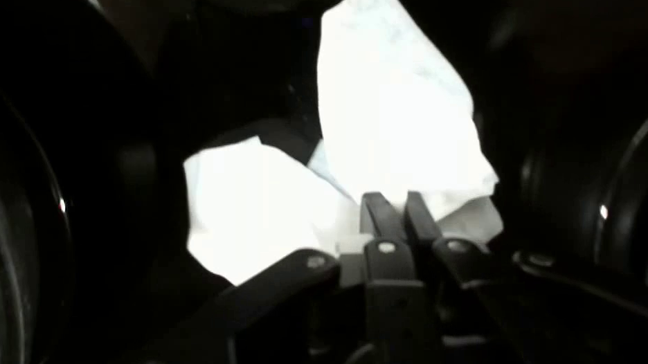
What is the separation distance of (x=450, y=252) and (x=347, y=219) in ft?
0.166

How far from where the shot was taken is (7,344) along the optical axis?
153 mm

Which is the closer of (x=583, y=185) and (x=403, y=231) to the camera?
(x=403, y=231)

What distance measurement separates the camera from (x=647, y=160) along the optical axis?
21.0 cm

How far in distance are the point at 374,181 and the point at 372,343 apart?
0.089 meters

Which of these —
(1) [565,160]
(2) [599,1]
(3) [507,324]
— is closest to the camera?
(3) [507,324]

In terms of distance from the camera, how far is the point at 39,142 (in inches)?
8.73

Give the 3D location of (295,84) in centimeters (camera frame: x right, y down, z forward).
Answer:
(-1.2, -4.0, 21.0)

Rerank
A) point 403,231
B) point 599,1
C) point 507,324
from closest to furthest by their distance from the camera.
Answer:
point 507,324 < point 403,231 < point 599,1

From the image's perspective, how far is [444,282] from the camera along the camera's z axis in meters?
0.125

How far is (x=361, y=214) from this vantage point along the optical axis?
0.151 meters

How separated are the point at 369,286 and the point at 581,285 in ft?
0.160

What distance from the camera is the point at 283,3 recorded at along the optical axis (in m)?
0.199

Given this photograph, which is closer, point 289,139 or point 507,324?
point 507,324

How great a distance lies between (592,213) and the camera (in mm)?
220

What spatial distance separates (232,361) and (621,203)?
188 millimetres

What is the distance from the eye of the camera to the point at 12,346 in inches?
6.09

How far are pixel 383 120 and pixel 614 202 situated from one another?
11.5cm

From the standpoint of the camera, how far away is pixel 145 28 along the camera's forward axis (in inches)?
8.05

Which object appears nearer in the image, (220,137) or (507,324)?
(507,324)

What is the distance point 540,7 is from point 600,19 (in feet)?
0.076

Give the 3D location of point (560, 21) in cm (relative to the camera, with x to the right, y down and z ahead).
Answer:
(9.0, -6.1, 19.7)

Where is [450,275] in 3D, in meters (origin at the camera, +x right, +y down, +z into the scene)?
(0.030, 0.022, 0.123)
